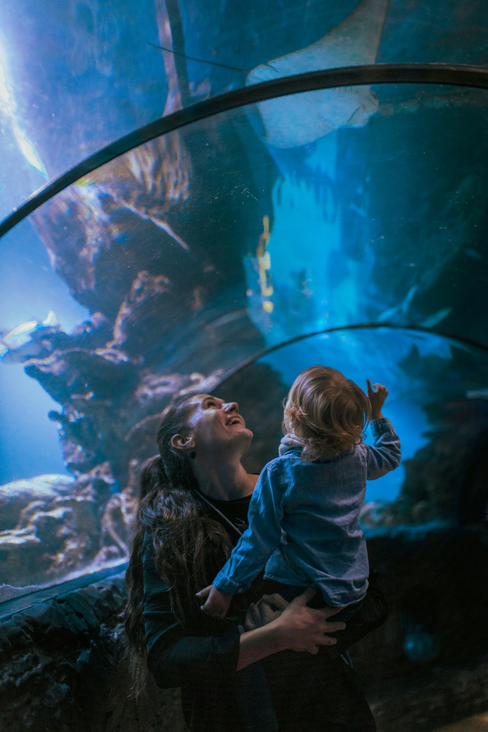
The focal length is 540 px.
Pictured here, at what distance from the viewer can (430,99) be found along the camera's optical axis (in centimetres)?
150

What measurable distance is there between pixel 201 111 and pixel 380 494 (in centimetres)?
116

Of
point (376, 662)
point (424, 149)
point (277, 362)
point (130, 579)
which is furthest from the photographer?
point (277, 362)

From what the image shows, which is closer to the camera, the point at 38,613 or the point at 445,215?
the point at 38,613

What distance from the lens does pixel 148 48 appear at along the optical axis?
52.6 inches

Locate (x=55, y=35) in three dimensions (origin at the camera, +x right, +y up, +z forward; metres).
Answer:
(-0.46, 0.80, 1.31)

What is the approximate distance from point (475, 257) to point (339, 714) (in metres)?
1.50

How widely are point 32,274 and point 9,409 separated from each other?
428mm

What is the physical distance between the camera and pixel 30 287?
1673mm

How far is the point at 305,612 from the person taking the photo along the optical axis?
3.62ft

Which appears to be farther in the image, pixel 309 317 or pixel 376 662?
pixel 309 317

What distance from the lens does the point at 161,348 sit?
215 centimetres

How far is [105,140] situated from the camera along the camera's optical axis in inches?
56.9

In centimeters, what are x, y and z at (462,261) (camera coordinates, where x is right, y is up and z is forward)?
(79, 38, 196)

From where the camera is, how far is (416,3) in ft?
4.19

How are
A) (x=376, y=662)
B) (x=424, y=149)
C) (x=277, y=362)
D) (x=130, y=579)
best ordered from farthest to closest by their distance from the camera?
(x=277, y=362) > (x=424, y=149) > (x=130, y=579) > (x=376, y=662)

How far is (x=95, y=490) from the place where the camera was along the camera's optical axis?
207 centimetres

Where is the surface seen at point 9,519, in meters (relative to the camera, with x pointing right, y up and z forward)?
(-0.72, -0.48, 1.67)

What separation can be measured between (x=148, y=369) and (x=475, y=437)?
123cm

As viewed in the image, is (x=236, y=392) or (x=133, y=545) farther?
(x=236, y=392)

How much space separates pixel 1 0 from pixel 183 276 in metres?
0.93

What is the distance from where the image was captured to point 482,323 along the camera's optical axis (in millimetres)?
1971

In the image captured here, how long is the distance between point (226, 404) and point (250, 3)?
101 cm
